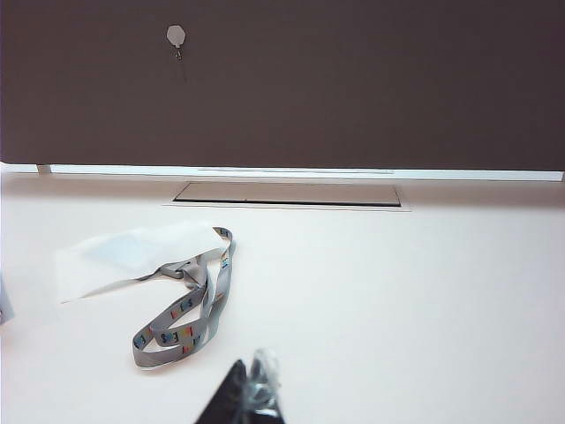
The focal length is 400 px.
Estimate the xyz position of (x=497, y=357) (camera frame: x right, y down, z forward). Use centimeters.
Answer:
(17.3, 12.1, 33.2)

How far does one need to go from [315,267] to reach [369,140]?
329 millimetres

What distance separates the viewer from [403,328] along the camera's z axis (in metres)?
0.367

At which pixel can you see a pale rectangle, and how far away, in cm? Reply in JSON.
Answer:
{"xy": [142, 252], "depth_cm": 49.7}

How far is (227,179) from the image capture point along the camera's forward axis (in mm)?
762

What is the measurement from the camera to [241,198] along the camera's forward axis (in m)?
0.673

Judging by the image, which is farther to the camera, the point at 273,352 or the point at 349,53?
the point at 349,53

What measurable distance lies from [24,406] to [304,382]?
0.207 m

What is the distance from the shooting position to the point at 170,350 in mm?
331

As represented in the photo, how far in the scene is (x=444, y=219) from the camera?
1.904ft

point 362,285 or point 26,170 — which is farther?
point 26,170

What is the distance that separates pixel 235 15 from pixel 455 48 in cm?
35.3

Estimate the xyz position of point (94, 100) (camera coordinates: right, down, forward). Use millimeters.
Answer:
(-349, -200, 730)

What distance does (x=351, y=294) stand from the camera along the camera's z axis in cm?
41.5

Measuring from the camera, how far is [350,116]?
2.281 feet

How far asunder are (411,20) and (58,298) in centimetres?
61.1

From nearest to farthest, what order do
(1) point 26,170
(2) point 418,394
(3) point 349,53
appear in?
(2) point 418,394 < (3) point 349,53 < (1) point 26,170

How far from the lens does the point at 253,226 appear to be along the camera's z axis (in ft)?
1.871
